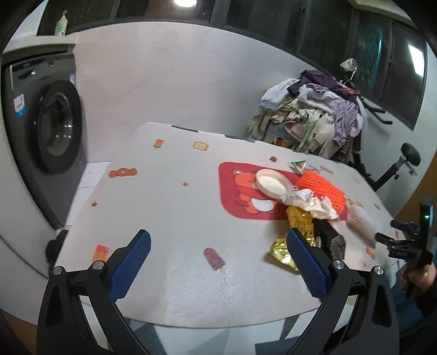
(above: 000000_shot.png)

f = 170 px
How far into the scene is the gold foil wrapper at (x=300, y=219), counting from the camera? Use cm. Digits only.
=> 25
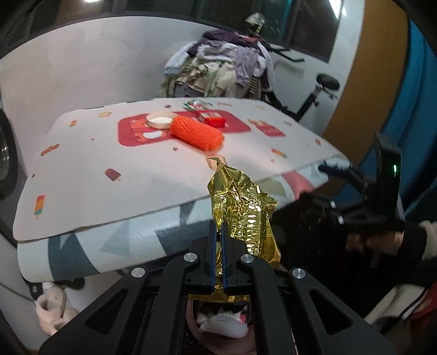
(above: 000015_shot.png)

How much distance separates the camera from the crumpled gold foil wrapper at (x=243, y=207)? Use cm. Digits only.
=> 14
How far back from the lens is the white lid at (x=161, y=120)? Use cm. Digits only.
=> 43
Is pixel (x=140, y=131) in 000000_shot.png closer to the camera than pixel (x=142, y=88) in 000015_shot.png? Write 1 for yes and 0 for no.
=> 1
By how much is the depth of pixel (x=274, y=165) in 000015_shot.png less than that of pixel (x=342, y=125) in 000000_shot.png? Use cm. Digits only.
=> 35
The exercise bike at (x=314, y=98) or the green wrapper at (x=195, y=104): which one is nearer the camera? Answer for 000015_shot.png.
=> green wrapper
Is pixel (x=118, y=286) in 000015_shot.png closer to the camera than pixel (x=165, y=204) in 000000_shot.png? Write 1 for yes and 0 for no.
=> 1
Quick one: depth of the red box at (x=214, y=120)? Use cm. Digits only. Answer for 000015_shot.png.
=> 44
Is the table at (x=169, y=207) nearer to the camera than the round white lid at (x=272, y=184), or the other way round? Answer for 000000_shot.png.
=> table
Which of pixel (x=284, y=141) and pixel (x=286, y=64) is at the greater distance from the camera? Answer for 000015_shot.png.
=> pixel (x=286, y=64)
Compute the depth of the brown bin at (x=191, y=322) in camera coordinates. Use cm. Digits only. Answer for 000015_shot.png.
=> 23
